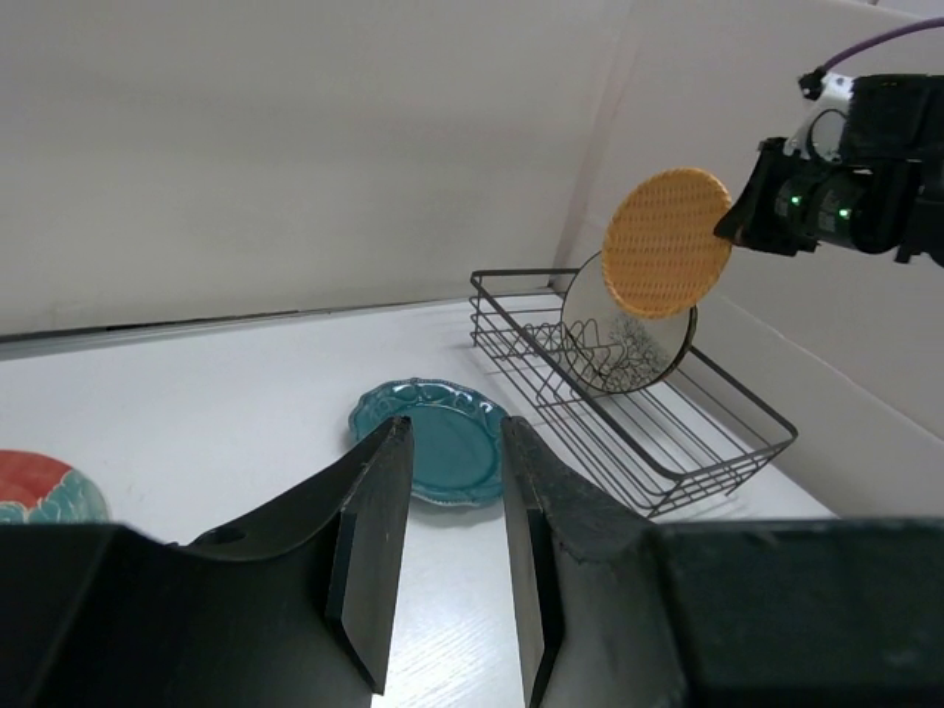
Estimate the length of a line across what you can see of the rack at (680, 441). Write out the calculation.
Actual size ≈ 45.2 cm
Edge pixels: (471, 278), (736, 488)
Size in the image = √((736 - 471)² + (488 - 278)²) = 338 px
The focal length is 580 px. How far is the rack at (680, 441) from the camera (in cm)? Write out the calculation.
Distance = focal length · actual size / size in the image = 580 · 45.2 / 338 = 77.6 cm
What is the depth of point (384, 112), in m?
0.730
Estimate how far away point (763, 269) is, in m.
0.827
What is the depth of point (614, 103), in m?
0.951
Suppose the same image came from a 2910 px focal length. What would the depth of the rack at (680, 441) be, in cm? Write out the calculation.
Distance = focal length · actual size / size in the image = 2910 · 45.2 / 338 = 389.1 cm
